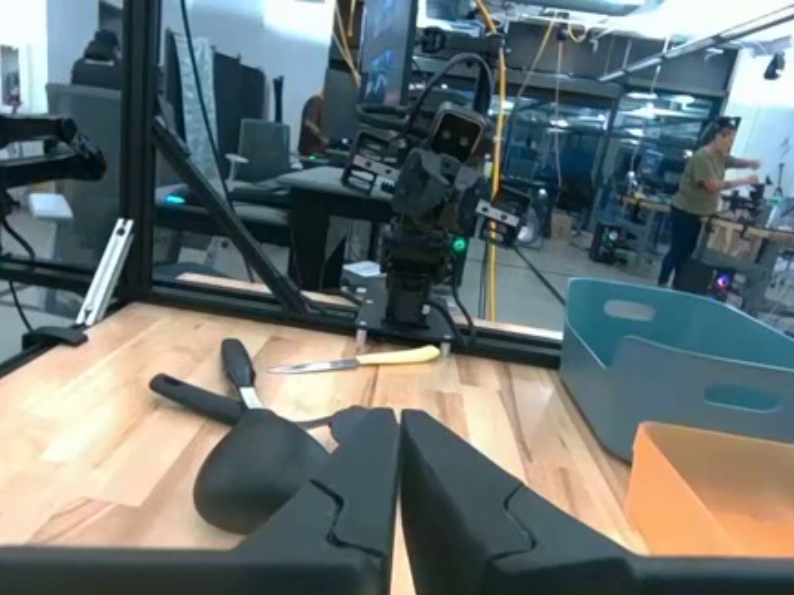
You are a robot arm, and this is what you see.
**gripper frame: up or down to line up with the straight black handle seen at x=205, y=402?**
down

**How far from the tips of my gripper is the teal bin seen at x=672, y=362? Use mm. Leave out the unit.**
445

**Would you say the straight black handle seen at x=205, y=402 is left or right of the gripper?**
left

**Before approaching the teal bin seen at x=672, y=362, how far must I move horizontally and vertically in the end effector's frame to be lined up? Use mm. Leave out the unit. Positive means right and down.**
251, 134

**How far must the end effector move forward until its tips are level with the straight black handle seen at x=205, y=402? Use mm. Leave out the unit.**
358

